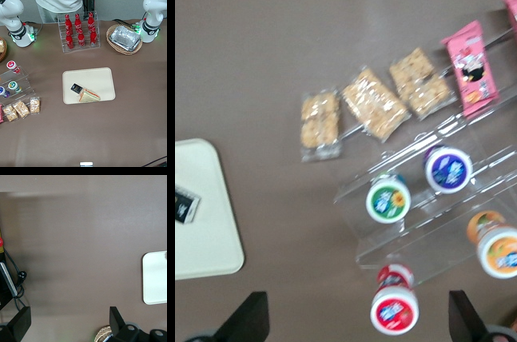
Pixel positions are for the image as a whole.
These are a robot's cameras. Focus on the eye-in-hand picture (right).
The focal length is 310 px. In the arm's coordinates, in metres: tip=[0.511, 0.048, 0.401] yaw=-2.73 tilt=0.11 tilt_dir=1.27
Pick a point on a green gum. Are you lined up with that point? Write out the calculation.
Green gum: at (388, 200)
Where the gripper would land: (387, 190)
Gap right in the image ~ 0.001 m
Gap up in the image ~ -0.012 m
Image right, in the arm's axes = (cos(yaw), sin(yaw)) = (cos(-2.73), sin(-2.73)) = (-0.916, -0.400)
Image up, in the arm's axes = (-sin(yaw), cos(yaw)) = (0.400, -0.916)
Move = gap right * image right + gap up * image up = 0.001 * (-0.916, -0.400) + (-0.012) * (0.400, -0.916) = (-0.006, 0.011) m
Goal = tip + move = (0.511, 0.048) + (-0.006, 0.011) = (0.505, 0.059) m
Distance to move = sqrt((-0.006)**2 + 0.011**2) = 0.013 m
Lined up (within 0.02 m)? 0.013 < 0.02, so yes
